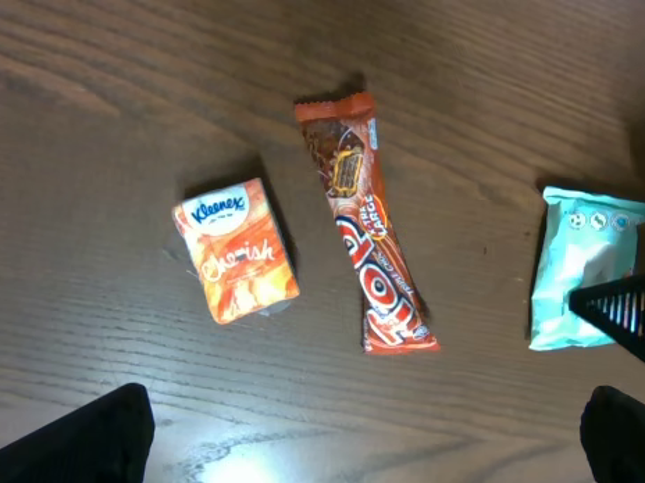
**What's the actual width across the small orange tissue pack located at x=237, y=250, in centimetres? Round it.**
Around 5 cm across.

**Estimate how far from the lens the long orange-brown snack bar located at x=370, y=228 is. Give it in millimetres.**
I'd estimate 288 mm.

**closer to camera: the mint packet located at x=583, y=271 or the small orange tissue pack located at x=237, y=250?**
Closer: the small orange tissue pack

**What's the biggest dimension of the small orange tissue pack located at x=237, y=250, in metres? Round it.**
Maybe 0.07 m.

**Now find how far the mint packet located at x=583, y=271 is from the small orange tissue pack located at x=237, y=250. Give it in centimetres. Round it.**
roughly 25 cm

